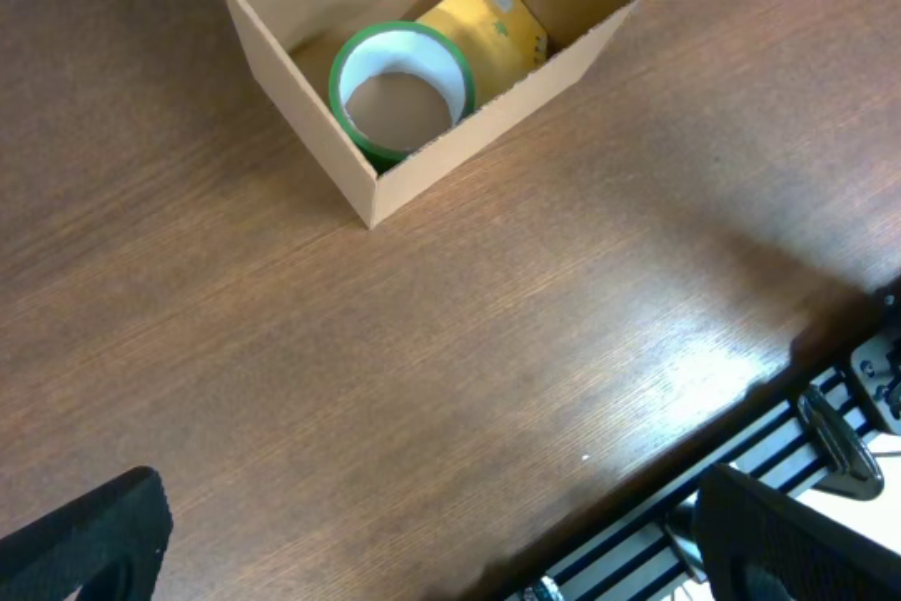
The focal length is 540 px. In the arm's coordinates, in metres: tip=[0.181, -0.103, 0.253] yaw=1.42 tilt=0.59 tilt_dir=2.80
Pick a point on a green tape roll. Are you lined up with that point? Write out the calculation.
Green tape roll: pixel (401, 47)
Going straight down, the gripper lands at: (385, 400)
Gap right in the image: about 0.002 m
Gap up in the image: about 0.224 m
Image right, in the arm's axes = (cos(yaw), sin(yaw)) = (cos(1.42), sin(1.42)) = (0.150, 0.989)
Image up, in the arm's axes = (-sin(yaw), cos(yaw)) = (-0.989, 0.150)
Move = gap right * image right + gap up * image up = 0.002 * (0.150, 0.989) + 0.224 * (-0.989, 0.150) = (-0.221, 0.036) m
Target = tip + move = (0.181, -0.103) + (-0.221, 0.036) = (-0.040, -0.067) m
Length of the move = sqrt((-0.221)^2 + 0.036^2) = 0.224 m
Lined up (within 0.02 m)? 0.224 >= 0.02, so no
